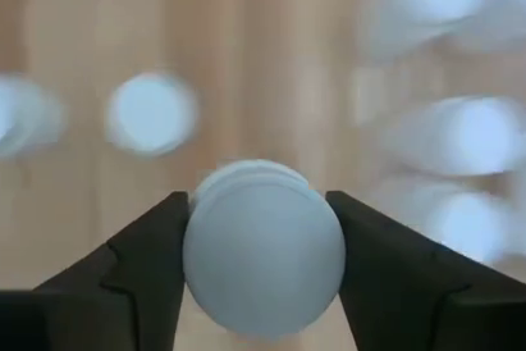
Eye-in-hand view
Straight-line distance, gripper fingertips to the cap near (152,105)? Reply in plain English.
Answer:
Right now, the cap near (152,105) is 4.0 in from the gripper tips.
